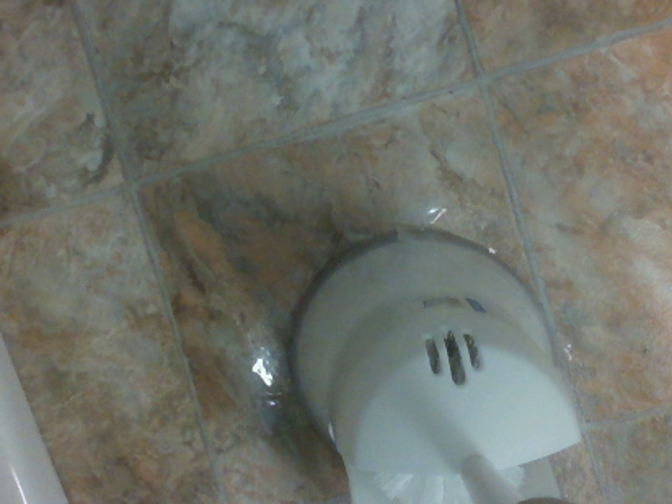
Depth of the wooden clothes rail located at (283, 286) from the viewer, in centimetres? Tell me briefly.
The camera can't see the wooden clothes rail from here.
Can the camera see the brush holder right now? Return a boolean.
true
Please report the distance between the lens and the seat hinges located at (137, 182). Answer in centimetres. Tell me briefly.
I can't find the seat hinges in this picture.
